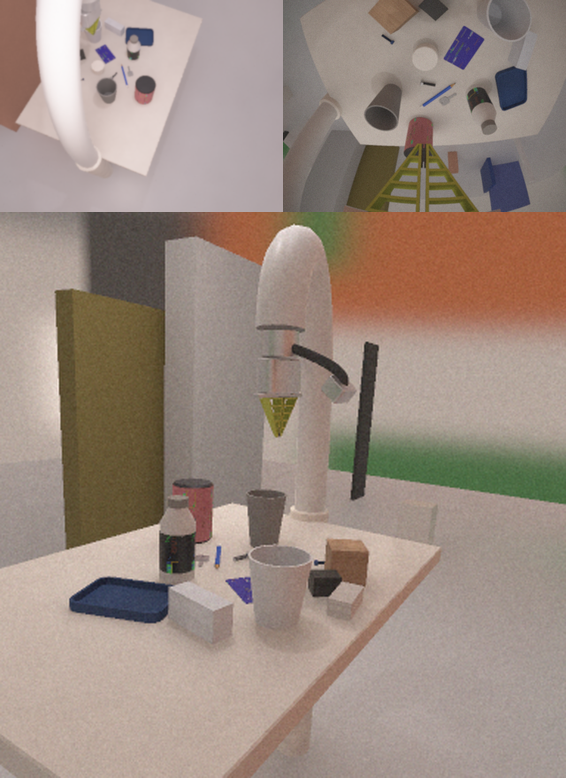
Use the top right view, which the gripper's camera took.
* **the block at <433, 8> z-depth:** 19cm
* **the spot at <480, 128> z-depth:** 41cm
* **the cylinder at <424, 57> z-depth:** 24cm
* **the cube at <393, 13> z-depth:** 17cm
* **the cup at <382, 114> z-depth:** 31cm
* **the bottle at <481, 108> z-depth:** 24cm
